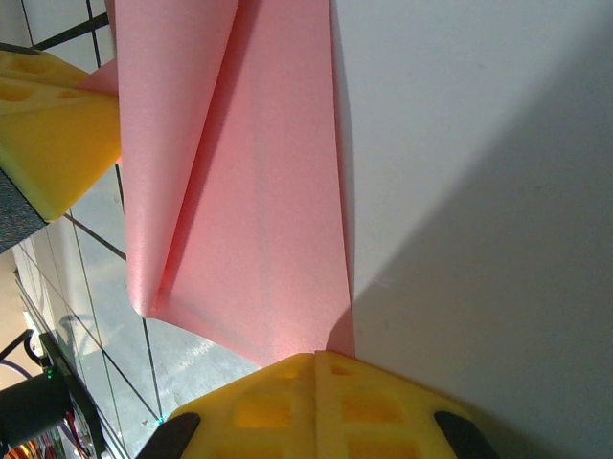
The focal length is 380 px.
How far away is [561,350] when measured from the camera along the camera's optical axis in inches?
2.12

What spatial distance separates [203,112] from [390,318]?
0.07m

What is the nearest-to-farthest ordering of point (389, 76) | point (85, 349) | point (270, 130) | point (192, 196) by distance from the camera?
point (389, 76)
point (270, 130)
point (192, 196)
point (85, 349)

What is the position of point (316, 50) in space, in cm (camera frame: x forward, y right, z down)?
(7.1, 0.2, -3.5)

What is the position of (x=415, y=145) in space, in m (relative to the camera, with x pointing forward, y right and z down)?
(0.062, 0.018, -0.014)

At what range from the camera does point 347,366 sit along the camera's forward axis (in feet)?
0.27

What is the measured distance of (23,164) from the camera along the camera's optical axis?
3.91 inches

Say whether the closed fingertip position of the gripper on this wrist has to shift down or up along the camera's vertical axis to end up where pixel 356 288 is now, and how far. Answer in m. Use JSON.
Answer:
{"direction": "up", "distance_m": 0.023}

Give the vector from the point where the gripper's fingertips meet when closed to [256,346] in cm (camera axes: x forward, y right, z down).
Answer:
(2.2, -1.7, 0.0)

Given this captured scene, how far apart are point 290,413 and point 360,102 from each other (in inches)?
2.21

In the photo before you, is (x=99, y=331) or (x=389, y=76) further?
(x=99, y=331)

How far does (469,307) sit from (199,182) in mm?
84

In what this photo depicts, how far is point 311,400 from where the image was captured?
6.8 cm

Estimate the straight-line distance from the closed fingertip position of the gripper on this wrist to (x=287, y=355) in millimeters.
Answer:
13

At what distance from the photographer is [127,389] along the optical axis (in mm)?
252

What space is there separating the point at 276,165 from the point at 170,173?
1.29 inches

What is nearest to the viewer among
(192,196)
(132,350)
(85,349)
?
(192,196)

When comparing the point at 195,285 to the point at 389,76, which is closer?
the point at 389,76

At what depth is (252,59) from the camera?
0.08m

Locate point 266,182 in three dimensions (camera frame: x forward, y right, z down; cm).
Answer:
(9.2, -1.0, -1.2)

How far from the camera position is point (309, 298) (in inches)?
3.59

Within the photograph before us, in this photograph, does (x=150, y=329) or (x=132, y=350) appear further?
(x=132, y=350)

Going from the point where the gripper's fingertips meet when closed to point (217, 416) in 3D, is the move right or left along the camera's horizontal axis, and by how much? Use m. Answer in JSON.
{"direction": "left", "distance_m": 0.017}

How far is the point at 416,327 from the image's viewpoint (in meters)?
0.07

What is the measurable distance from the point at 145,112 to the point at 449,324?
8.1 centimetres

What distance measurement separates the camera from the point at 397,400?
0.07 metres
